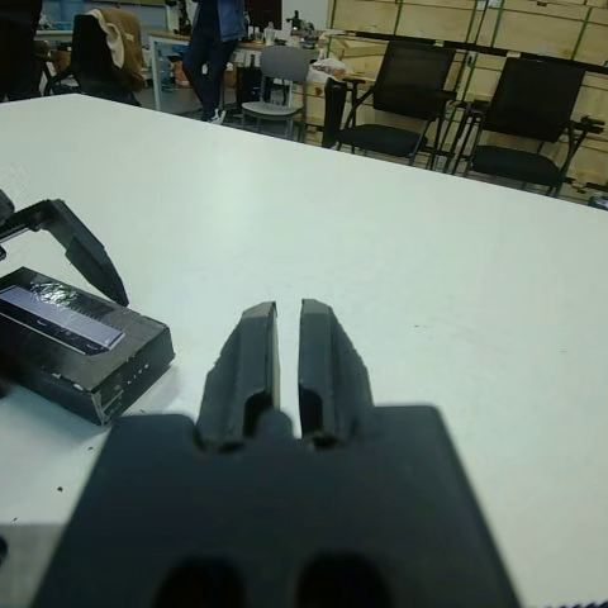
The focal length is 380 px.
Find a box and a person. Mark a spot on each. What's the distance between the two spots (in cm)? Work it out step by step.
Box: at (110, 367), depth ≈ 18.3 cm
Person: at (217, 38), depth ≈ 311.4 cm
Gap across the image ≈ 245.8 cm
Depth gap = 311.4 - 18.3 = 293.1 cm
Straight-line distance = √(gap across the image² + depth gap²) = √(245.8² + 293.1²) = 382.5 cm
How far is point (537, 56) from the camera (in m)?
2.218
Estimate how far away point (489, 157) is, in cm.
222.1
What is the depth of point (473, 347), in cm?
26.4
